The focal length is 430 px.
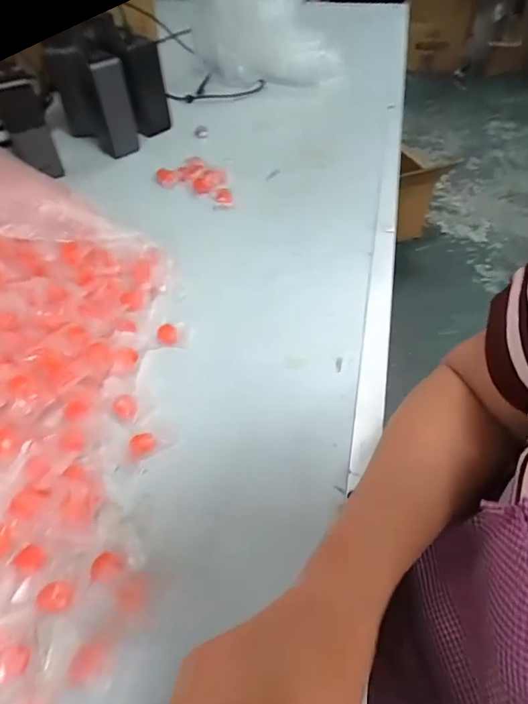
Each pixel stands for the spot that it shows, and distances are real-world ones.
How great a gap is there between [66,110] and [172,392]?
562mm

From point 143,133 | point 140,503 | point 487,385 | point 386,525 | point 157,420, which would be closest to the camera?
point 386,525

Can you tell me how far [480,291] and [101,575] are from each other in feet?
5.234

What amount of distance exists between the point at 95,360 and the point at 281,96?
70.7 centimetres

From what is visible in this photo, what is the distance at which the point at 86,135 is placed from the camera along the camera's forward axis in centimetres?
70.1

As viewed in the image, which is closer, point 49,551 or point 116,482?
point 49,551

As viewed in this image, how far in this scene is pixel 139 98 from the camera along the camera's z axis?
2.212 feet

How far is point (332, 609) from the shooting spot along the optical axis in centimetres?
20.6

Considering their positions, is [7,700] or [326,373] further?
[326,373]

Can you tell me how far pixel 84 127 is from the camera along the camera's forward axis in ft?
2.264

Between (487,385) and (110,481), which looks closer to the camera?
(487,385)

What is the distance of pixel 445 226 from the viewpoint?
1.839 meters

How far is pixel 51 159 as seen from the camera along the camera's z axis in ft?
2.015

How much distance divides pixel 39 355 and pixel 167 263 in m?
0.169

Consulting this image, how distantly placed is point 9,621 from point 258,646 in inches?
6.96

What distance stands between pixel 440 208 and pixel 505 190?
17.09 inches

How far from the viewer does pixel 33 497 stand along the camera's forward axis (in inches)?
11.64

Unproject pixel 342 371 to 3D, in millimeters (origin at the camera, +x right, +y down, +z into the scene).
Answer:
(75, 18, 405)

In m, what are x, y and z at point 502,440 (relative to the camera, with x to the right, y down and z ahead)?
(0.156, 0.058, 0.280)

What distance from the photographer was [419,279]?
5.344 feet

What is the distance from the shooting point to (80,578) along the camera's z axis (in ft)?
0.953

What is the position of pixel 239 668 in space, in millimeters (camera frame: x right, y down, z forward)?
(-10, 134, 181)

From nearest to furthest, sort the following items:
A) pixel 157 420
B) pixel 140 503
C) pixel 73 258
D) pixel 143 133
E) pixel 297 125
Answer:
pixel 140 503 → pixel 157 420 → pixel 73 258 → pixel 143 133 → pixel 297 125
